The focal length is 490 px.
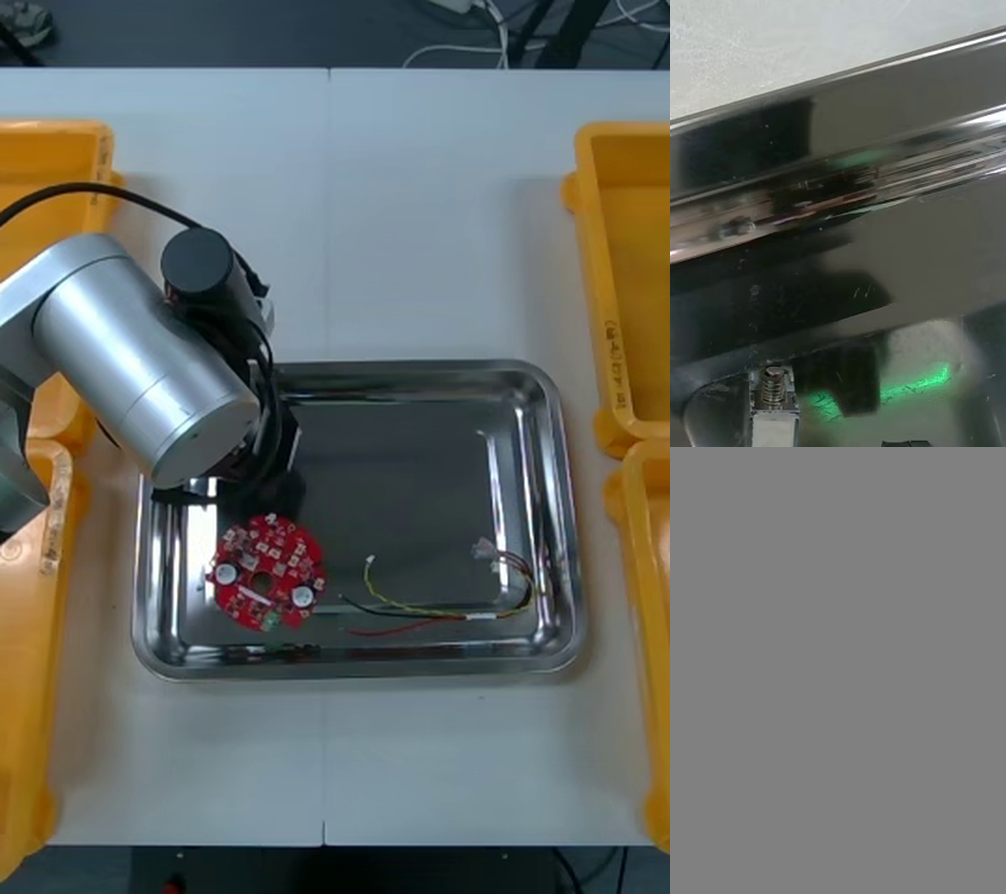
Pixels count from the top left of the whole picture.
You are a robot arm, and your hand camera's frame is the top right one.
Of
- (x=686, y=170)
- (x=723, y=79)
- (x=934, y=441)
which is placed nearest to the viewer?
(x=686, y=170)

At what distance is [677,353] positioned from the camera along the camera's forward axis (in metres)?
0.11

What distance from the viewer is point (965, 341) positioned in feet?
0.40

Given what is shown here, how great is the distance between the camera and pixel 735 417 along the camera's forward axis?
0.12 meters

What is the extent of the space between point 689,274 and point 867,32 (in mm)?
64

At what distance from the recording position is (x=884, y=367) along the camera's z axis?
11.9 centimetres

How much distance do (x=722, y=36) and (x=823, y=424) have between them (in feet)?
0.30

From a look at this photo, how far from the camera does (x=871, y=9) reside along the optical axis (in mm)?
102

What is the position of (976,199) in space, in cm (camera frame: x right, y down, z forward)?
(3.1, -0.5, 11.4)

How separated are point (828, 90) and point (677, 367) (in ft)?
0.24

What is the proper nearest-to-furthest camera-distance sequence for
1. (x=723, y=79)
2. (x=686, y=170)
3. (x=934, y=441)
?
(x=686, y=170)
(x=723, y=79)
(x=934, y=441)

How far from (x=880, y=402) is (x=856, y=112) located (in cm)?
7.6

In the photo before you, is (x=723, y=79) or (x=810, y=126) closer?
(x=810, y=126)

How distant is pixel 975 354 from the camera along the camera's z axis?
0.12 meters

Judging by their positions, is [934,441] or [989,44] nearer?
[989,44]

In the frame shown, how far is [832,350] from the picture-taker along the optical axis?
11.6 cm

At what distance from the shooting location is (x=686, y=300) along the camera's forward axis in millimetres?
106

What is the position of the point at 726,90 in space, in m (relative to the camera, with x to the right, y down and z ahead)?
(-0.023, -0.028, 0.100)

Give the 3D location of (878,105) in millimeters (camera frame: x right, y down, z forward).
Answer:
(6, -18, 76)

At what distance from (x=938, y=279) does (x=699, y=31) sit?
7.6 cm

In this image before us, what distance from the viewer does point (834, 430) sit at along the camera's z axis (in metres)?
0.12

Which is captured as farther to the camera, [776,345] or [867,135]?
[776,345]
